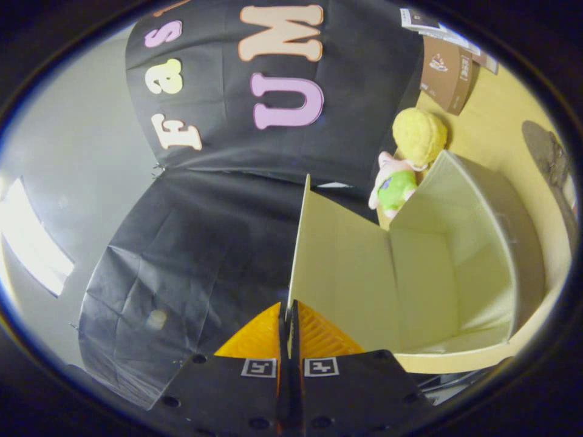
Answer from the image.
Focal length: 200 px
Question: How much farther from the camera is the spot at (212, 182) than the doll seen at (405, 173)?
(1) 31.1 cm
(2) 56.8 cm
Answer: 2

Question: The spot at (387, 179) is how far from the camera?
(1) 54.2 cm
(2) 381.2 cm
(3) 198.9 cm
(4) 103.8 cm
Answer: 1

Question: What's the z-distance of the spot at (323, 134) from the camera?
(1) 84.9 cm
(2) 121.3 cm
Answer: 1

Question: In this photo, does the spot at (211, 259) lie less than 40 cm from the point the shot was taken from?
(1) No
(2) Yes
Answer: 1

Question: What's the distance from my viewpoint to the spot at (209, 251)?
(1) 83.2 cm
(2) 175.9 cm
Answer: 1

